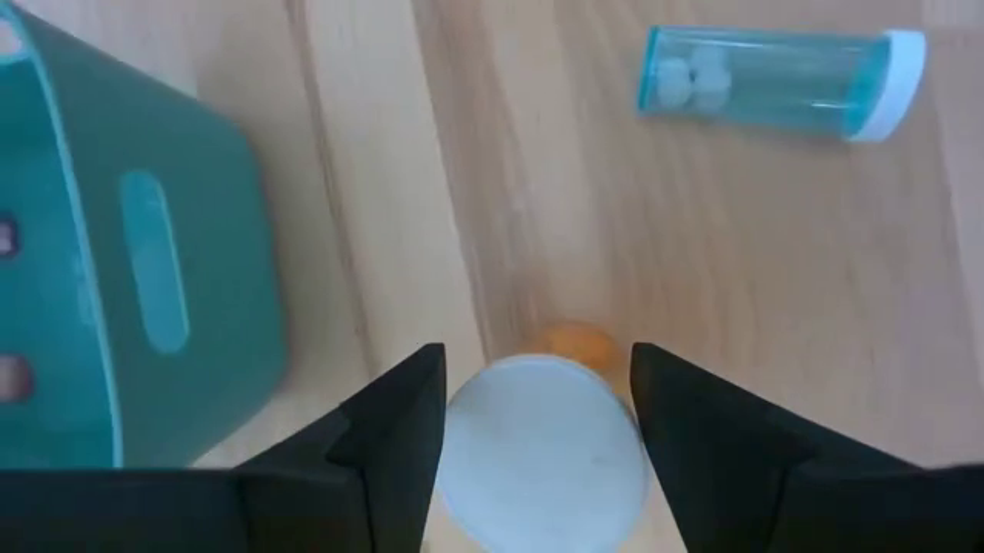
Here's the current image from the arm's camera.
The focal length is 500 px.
If the image were flipped top to bottom before planning, on which side, right or left, would the blue bottle at (797,82) appear?
A) right
B) left
A
If this photo were cut into a left photo and a right photo, which one, right or left, would the white cap at (907,40) mostly be missing from?
A) right
B) left
B
